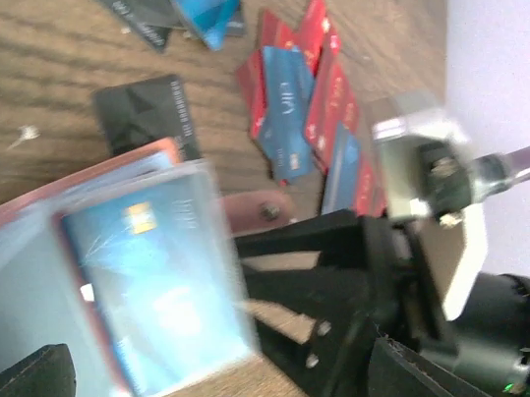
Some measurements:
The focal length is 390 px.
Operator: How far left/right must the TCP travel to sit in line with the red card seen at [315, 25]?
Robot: Right 72 millimeters
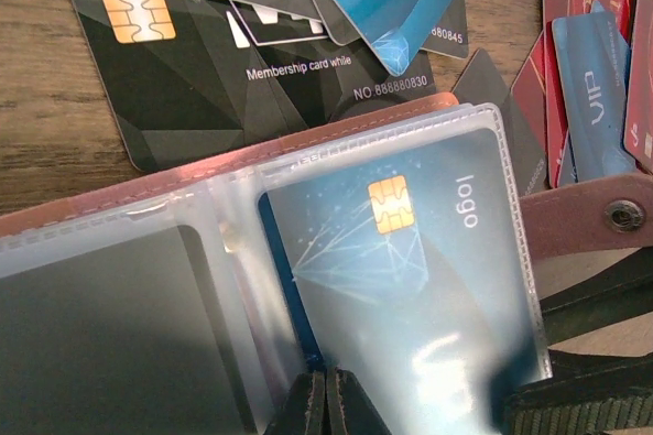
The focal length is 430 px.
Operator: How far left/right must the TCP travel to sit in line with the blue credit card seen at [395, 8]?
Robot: Right 18 millimeters
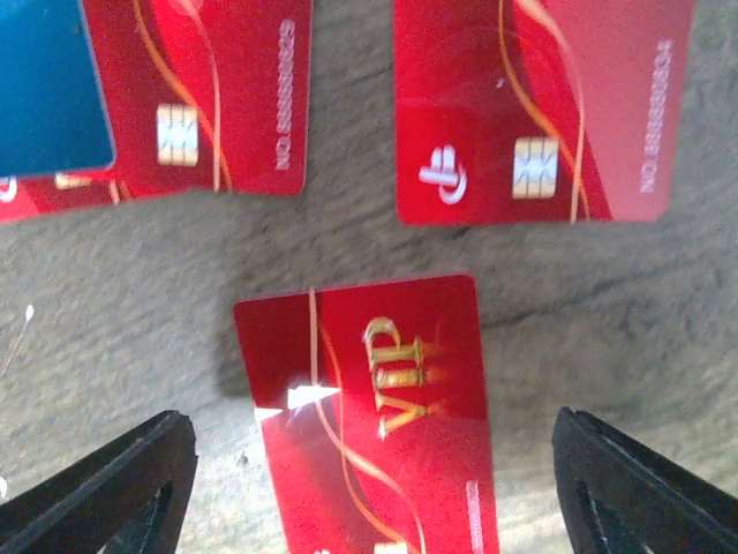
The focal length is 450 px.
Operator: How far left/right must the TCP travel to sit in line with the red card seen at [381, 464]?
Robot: Right 2 millimeters
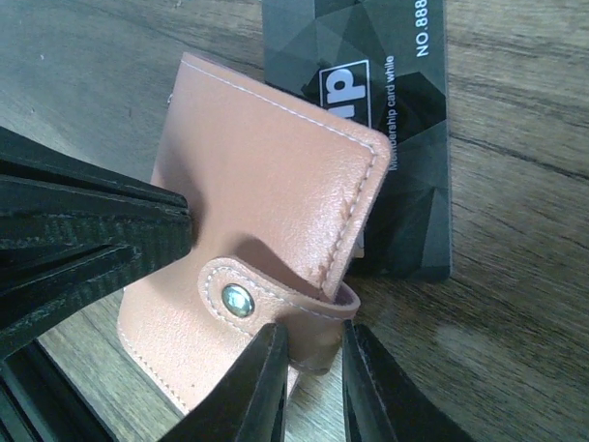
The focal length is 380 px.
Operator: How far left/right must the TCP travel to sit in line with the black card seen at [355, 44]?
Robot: Right 11 millimeters
